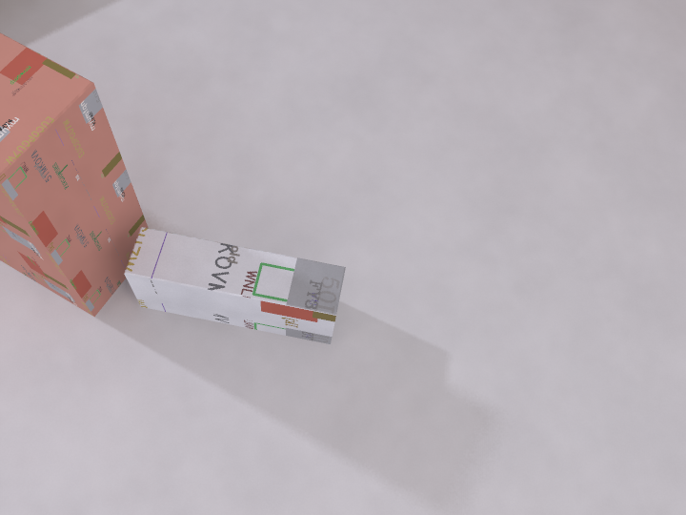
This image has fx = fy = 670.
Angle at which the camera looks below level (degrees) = 63
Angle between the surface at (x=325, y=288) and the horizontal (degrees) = 0
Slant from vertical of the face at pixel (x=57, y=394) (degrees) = 90
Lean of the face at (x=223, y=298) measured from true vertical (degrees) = 0
